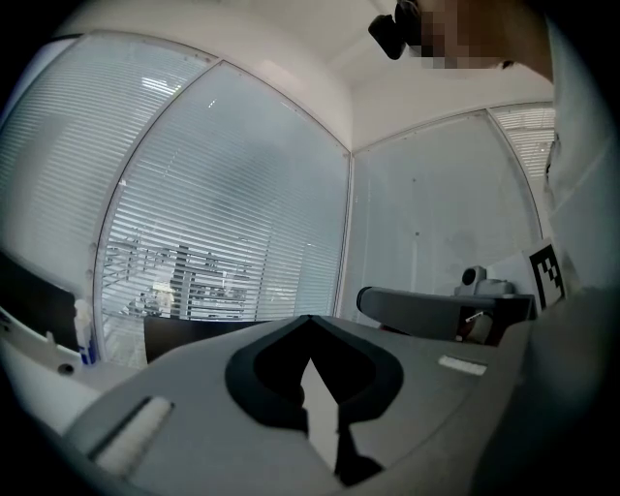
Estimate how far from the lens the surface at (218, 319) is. 47.8 centimeters
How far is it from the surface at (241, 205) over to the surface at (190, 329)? 51.1 centimeters
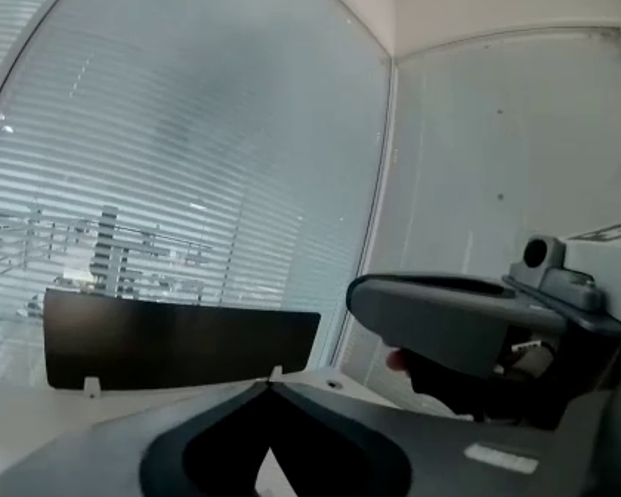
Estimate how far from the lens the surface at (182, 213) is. 44.7 centimeters
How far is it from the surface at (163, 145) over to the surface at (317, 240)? 52.0 centimeters
